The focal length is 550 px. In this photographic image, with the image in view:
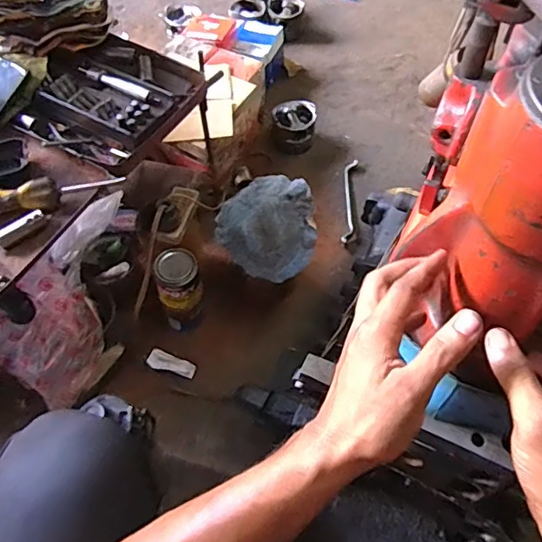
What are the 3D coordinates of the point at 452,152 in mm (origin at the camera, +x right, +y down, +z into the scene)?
(132, -86, 392)

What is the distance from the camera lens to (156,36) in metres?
1.431

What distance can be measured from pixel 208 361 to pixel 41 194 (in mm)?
418

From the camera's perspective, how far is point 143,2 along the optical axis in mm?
1489

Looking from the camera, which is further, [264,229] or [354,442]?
[264,229]

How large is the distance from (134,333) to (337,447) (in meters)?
0.630

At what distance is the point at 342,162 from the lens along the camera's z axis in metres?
1.170

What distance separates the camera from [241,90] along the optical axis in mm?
1038

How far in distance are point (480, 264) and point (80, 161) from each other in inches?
20.26

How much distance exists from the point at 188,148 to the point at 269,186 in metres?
0.280

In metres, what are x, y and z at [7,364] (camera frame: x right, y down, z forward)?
(-0.390, 0.136, 0.832)

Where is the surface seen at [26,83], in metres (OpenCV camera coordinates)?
(-0.327, -0.251, 0.717)

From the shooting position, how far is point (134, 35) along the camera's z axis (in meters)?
1.407

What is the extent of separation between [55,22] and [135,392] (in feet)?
1.842

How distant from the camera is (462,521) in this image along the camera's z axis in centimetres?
71.5

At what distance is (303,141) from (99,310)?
0.571 metres

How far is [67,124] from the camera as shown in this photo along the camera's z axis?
0.719 metres

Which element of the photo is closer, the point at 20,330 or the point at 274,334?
the point at 20,330

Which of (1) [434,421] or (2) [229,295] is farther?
(2) [229,295]

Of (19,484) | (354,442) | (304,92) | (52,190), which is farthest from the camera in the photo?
(304,92)

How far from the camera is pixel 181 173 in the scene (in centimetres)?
107.2

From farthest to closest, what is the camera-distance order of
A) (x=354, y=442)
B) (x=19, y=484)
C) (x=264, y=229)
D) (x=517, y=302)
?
1. (x=264, y=229)
2. (x=19, y=484)
3. (x=517, y=302)
4. (x=354, y=442)

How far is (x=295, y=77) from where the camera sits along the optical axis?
1.327 meters
